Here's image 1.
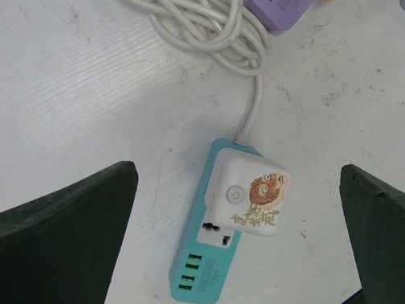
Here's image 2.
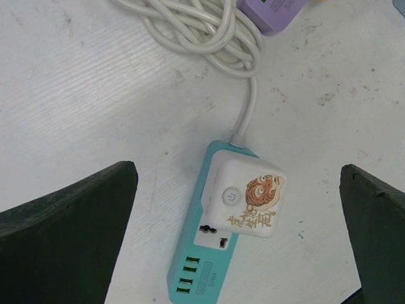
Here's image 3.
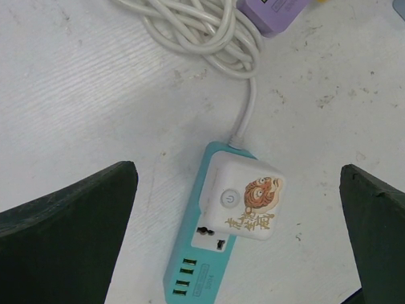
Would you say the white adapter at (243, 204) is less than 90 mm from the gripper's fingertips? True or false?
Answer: False.
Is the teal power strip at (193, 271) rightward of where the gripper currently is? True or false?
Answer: False.
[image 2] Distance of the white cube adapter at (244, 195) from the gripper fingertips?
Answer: I estimate 123 mm.
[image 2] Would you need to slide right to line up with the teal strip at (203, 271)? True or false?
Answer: False.
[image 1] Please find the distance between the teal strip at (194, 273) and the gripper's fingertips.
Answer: About 221 mm straight-line.
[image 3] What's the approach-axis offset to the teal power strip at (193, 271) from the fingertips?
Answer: 22 mm forward.
